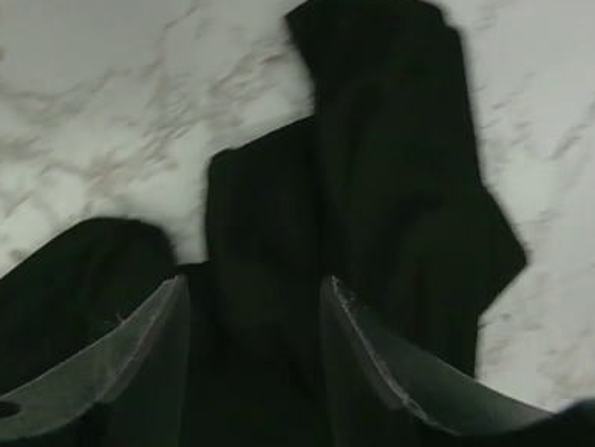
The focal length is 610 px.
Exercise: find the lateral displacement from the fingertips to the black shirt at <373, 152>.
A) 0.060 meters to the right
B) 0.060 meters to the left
A)
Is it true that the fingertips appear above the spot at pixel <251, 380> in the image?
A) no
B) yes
B)
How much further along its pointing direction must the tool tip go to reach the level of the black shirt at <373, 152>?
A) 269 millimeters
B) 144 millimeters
B)
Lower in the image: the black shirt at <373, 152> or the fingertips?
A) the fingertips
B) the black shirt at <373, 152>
A)
